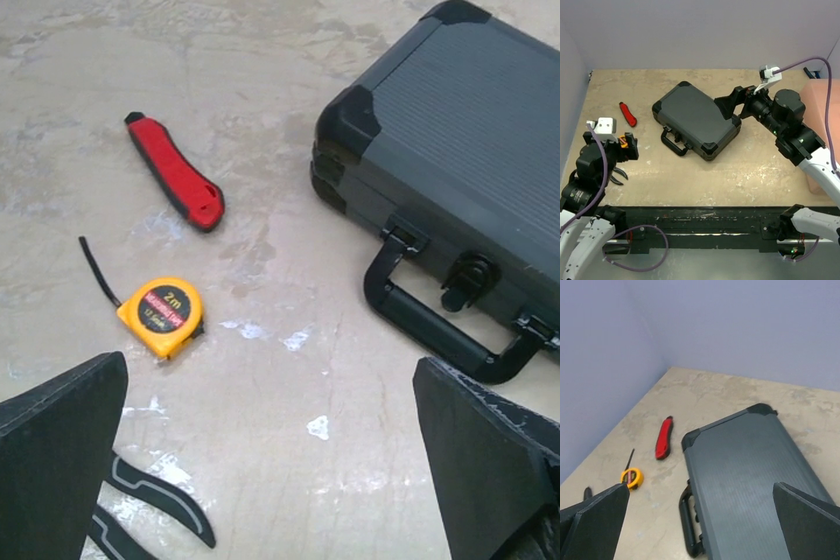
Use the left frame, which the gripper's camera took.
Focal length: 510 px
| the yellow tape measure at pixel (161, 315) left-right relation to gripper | Left |
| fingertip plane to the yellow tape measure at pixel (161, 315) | 157 mm |
